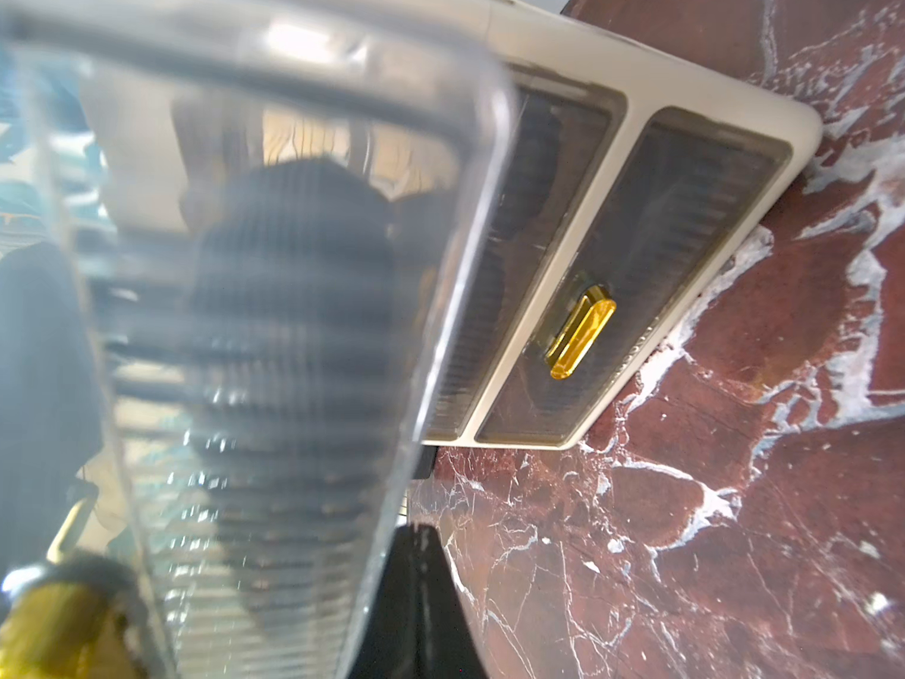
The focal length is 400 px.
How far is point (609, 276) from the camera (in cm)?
18.4
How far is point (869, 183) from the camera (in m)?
0.142
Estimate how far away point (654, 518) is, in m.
0.213
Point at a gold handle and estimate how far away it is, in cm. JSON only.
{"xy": [594, 308], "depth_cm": 18.3}
